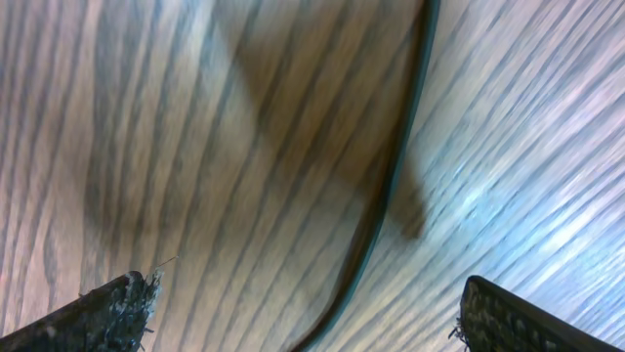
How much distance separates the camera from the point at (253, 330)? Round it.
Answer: 5 inches
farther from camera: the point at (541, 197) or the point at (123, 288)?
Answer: the point at (541, 197)
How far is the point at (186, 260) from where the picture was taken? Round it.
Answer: 5 inches
